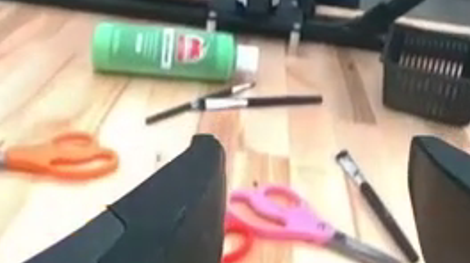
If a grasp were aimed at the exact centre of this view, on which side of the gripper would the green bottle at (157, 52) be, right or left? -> left
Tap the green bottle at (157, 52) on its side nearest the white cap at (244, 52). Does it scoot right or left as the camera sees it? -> left
